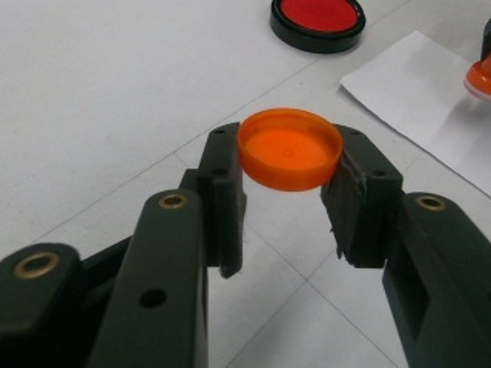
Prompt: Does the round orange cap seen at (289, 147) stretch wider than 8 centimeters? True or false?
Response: False.

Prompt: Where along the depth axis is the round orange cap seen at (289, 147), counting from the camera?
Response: 10.5 centimeters.

